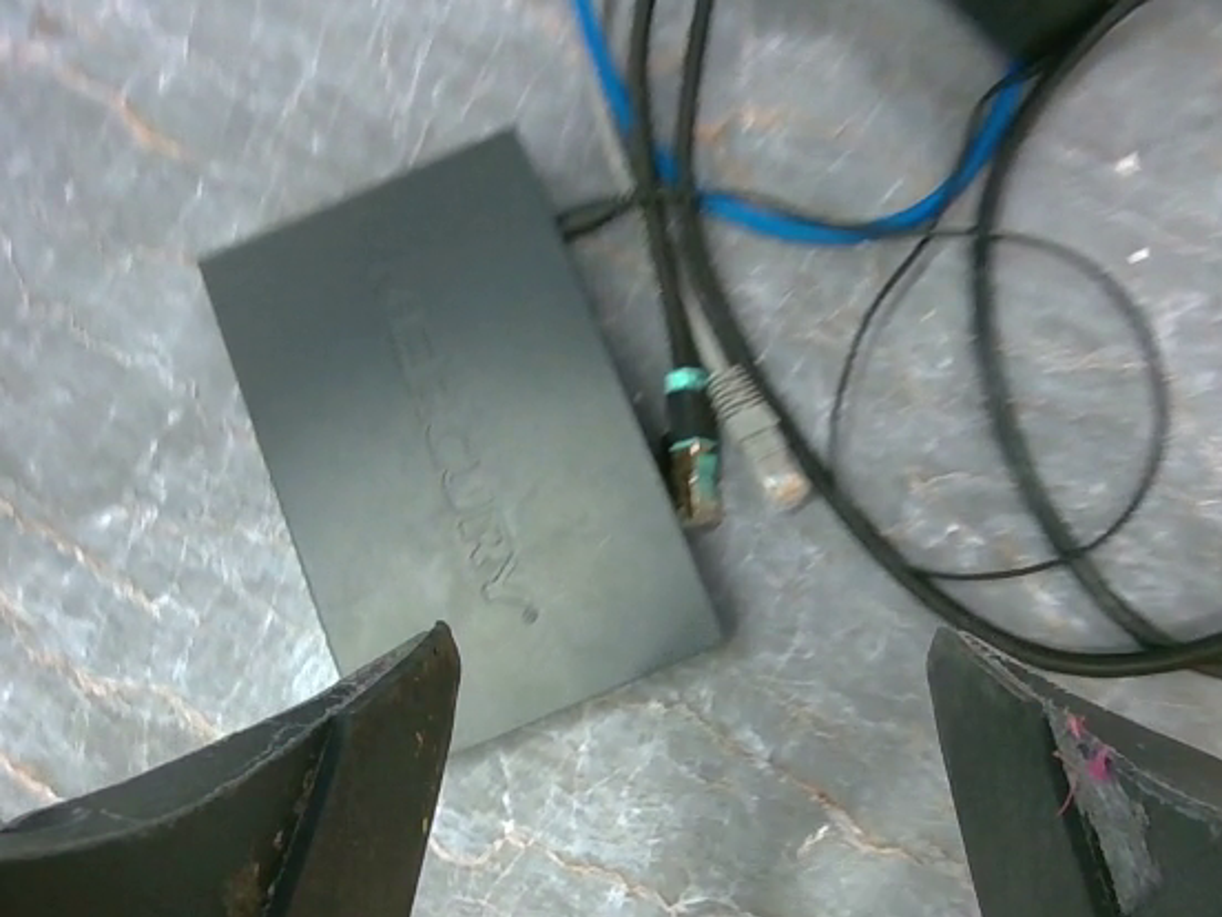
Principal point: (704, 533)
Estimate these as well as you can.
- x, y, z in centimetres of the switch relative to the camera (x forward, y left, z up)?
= (23.8, 7.5, 3.0)
